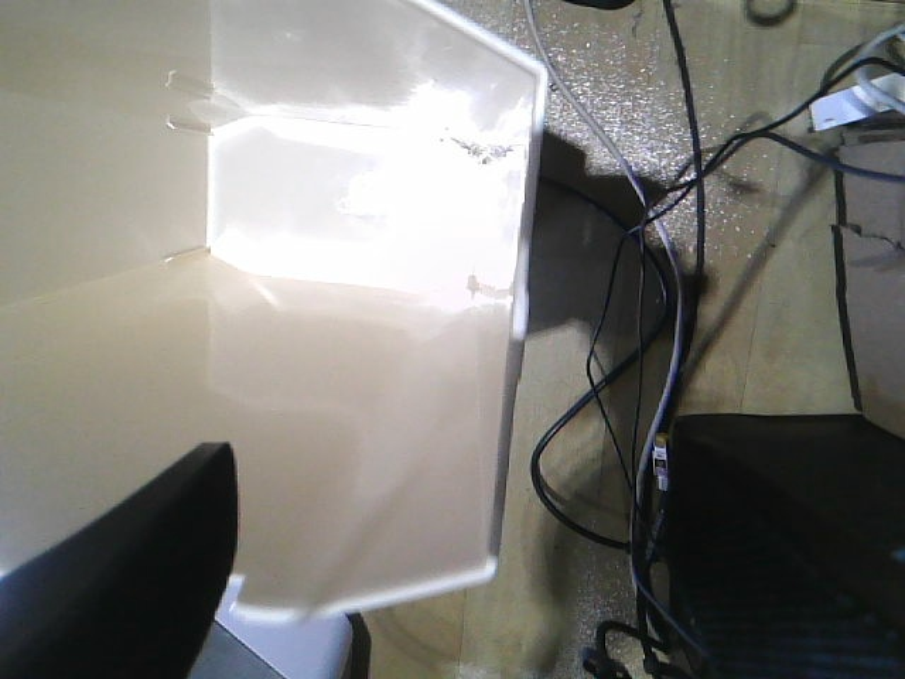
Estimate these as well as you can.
Question: Camera view: the black box near [792, 552] left or right of the gripper?
Answer: Pretty sure it's right.

Question: sideways move needed to align with the trash bin near [354, 354]? Roughly is fine.
Answer: My estimate is 7 cm left.

Question: How far is the trash bin near [354, 354] in front of your fingers, counting only the direction they point? Roughly is fine.
Answer: Close to 34 cm.

Question: What's the camera depth reading for the black box near [792, 552]? Roughly is fine.
Answer: Roughly 8 cm from the viewpoint.

